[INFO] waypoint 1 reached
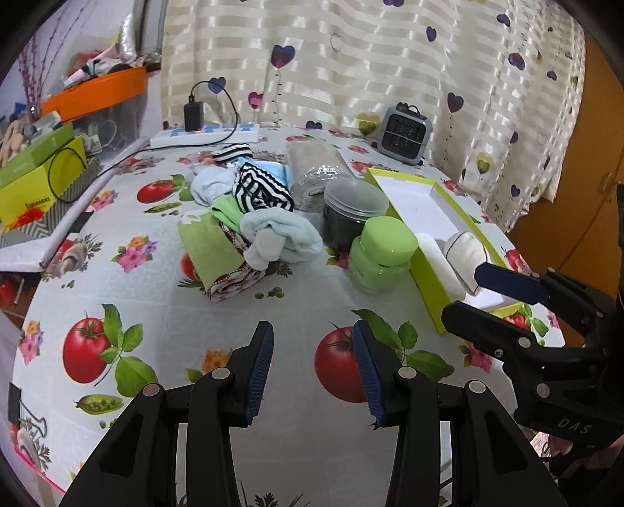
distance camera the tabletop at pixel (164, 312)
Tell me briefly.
About 7.1 in from the camera.

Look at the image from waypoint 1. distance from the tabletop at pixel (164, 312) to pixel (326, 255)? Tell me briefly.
That's roughly 6.8 in.

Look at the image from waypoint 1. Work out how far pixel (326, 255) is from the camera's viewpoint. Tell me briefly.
Its depth is about 10.1 in.

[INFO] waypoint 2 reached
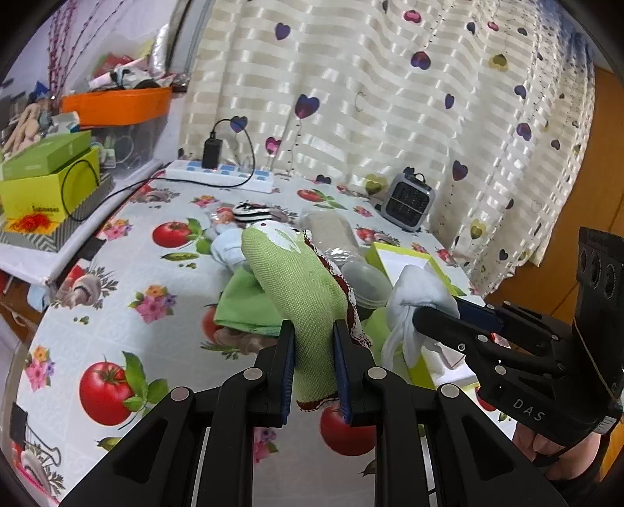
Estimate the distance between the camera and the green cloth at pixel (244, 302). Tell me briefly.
Approximately 10.2 in.

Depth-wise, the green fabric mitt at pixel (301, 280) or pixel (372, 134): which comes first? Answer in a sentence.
It looks like the green fabric mitt at pixel (301, 280) is nearer.

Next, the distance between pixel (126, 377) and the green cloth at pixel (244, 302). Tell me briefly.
Just about 6.2 in.

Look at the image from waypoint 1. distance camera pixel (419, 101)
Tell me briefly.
I'd estimate 21.0 in.

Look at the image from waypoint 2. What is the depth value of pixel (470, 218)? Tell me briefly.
It's about 24.6 in away.

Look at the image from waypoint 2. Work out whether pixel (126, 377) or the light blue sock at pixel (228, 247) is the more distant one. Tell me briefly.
Probably the light blue sock at pixel (228, 247).

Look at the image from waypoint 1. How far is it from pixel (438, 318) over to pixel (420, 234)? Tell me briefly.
4.4 in

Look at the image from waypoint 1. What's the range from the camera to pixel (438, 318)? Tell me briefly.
Looks like 8.2 in.

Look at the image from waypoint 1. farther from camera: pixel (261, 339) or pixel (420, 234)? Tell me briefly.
My answer is pixel (420, 234).

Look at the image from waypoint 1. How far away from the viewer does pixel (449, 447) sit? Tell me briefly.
Depth: 5.1 in.

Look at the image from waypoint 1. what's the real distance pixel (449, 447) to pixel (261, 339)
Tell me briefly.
roughly 7.1 in

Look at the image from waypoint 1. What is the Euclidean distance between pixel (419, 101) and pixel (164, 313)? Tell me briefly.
roughly 30.4 in

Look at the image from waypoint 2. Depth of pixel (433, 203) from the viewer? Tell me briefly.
The depth is 29.0 in.

